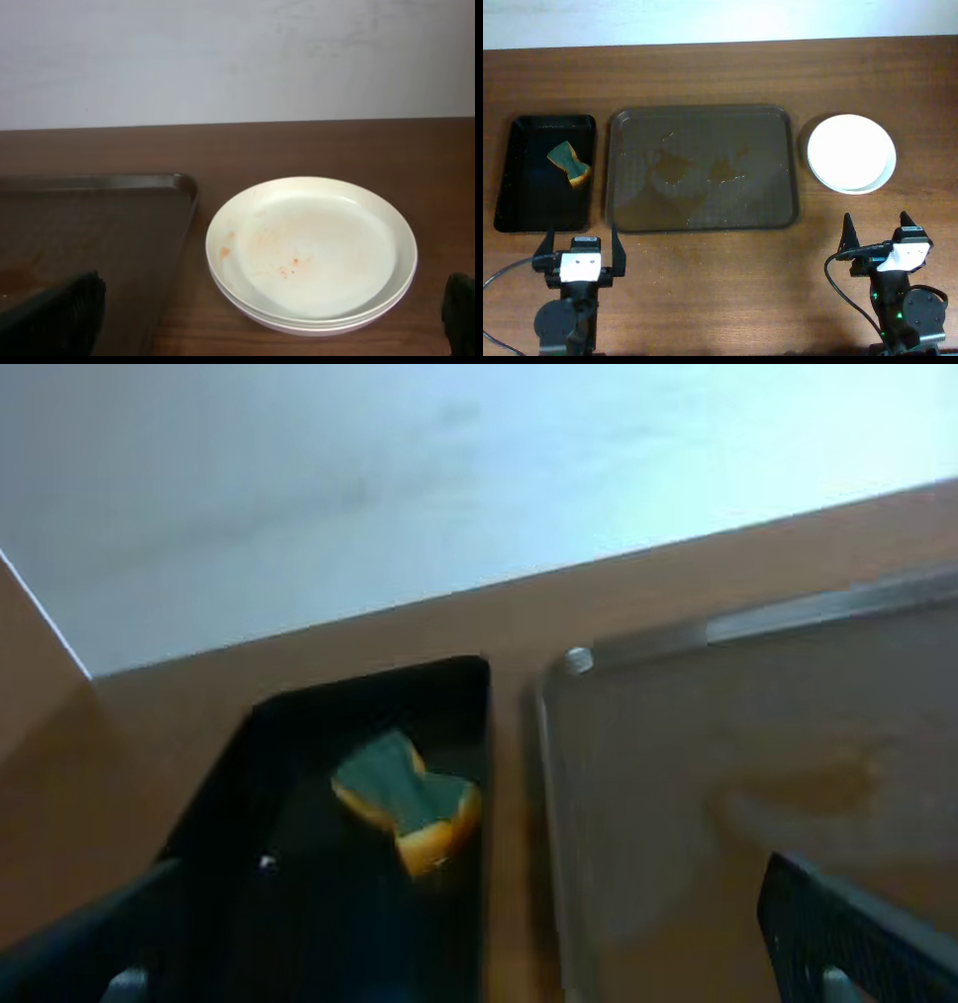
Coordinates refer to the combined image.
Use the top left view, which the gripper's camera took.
1. How far does the arm still need to advance before the fingertips are even with the top plate at [309, 250]? [meters] Roughly is fine.
0.20 m.
2. Must the jaws be moved left so they line up with the top plate at [309, 250]?
No.
